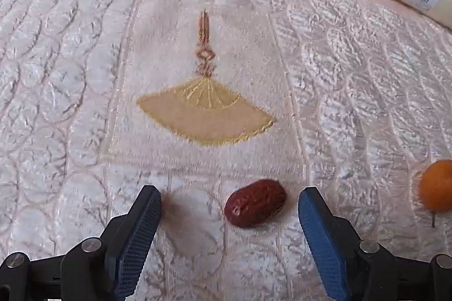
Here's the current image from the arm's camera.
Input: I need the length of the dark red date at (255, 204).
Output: 3.0 cm
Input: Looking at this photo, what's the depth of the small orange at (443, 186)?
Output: 11.9 cm
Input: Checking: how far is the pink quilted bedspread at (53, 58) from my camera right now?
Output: 15.6 cm
